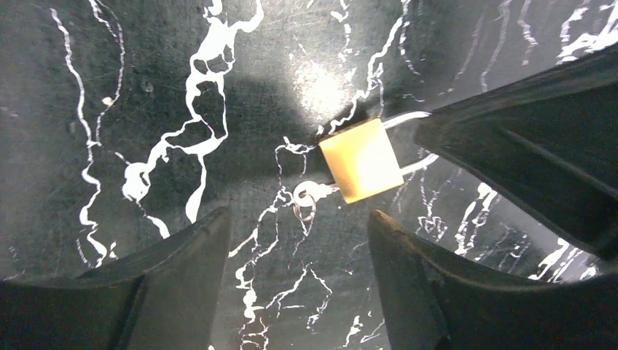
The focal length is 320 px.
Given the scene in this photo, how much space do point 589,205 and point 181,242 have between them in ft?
0.457

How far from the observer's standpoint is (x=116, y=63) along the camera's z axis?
0.378ft

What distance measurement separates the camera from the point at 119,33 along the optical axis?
0.111m

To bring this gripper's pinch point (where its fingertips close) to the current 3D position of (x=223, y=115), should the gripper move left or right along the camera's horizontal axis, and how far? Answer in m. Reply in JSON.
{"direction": "left", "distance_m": 0.033}

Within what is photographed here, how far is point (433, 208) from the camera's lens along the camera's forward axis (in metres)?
0.217

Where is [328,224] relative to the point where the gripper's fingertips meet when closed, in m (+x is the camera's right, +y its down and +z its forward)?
(0.018, 0.011, 0.045)

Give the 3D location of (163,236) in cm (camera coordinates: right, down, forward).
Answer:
(-7.2, 3.0, 16.3)

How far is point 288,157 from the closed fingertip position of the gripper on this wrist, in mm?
30

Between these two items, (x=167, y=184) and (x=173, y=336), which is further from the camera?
(x=167, y=184)

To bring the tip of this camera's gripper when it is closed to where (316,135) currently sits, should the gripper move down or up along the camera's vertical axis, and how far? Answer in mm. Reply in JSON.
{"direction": "up", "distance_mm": 39}

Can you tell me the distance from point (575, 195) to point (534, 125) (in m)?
0.029

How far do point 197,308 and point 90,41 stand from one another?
0.100 metres

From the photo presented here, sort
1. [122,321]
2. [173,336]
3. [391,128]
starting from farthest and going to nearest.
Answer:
[391,128] > [173,336] > [122,321]

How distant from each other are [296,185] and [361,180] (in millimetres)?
35

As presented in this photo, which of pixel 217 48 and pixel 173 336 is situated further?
pixel 217 48

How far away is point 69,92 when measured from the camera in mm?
116

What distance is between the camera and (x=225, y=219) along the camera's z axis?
142 mm

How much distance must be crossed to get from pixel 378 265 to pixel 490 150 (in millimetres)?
66

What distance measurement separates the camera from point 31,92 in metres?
0.112

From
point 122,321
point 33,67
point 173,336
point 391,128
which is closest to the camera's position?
point 122,321

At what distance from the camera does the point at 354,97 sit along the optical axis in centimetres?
15.3

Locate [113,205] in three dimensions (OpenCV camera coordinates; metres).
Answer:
(-0.088, 0.013, 0.145)

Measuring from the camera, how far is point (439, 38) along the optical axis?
0.489 feet

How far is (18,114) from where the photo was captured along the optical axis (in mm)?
115

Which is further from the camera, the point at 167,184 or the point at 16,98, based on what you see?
the point at 167,184

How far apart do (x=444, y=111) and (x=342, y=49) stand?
0.177 feet

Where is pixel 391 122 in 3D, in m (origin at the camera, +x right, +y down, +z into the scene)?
(0.046, -0.029, 0.164)
